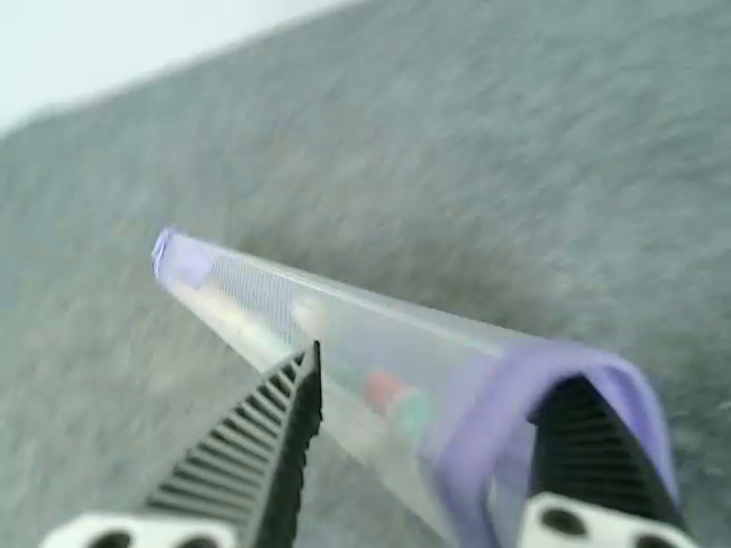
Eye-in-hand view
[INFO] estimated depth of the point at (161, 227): 36.0 centimetres
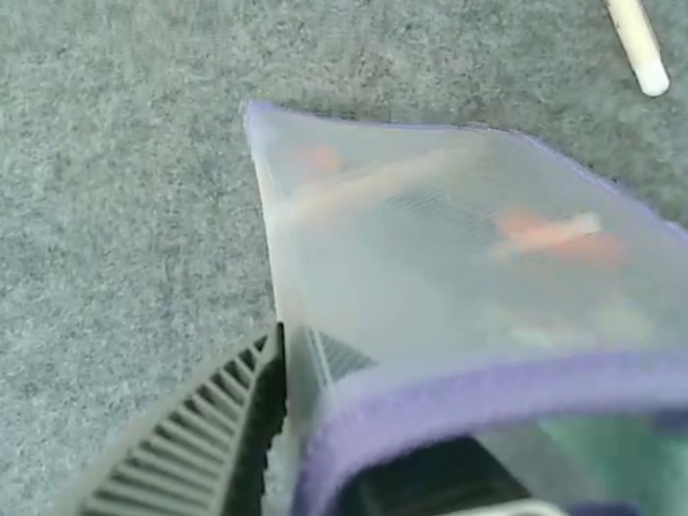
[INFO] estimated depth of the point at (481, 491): 8.1 centimetres
